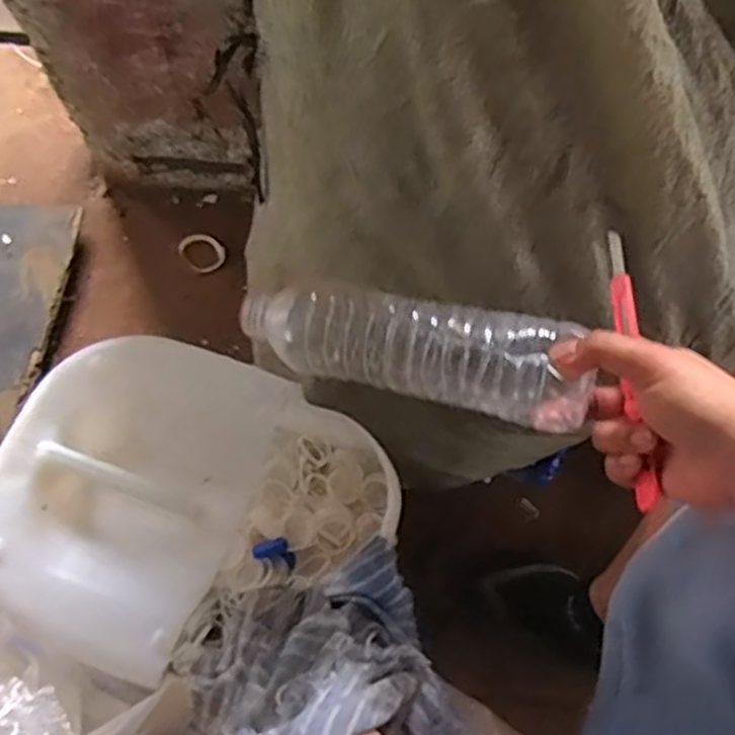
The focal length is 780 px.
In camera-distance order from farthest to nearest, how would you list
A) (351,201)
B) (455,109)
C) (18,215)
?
1. (18,215)
2. (351,201)
3. (455,109)

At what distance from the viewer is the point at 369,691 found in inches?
18.45

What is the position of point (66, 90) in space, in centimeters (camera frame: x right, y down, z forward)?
(-34.2, -31.5, 88.9)

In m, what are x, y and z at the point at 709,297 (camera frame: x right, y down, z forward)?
(0.232, -0.048, 0.531)

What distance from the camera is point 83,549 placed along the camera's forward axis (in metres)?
0.543

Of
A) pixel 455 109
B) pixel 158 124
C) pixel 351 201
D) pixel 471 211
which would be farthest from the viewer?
pixel 158 124

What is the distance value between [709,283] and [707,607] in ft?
0.686

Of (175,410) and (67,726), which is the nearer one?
(67,726)

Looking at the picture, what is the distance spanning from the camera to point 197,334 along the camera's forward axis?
98.5 cm

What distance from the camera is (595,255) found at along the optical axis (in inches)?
20.82

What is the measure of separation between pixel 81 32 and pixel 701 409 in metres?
0.709

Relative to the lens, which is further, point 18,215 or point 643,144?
point 18,215

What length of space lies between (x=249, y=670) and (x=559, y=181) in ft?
1.193

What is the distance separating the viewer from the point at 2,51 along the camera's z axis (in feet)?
3.686

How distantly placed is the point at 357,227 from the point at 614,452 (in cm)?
26.6

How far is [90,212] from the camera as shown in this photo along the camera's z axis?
1045 mm

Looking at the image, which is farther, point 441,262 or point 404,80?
point 441,262

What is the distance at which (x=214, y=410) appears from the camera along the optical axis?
0.588m

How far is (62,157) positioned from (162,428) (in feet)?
2.133

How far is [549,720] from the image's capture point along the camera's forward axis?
0.825 m

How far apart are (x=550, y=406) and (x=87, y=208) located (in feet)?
2.646

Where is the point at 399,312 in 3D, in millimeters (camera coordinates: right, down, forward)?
(18, -31, 437)

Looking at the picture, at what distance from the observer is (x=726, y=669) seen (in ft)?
1.519
